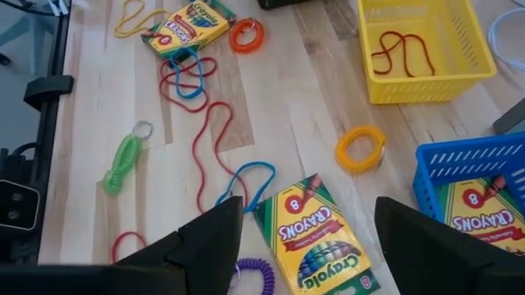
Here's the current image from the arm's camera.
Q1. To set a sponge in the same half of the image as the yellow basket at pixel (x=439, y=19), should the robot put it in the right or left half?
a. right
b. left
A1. a

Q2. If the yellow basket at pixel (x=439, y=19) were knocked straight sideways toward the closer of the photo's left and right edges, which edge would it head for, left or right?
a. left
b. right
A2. b

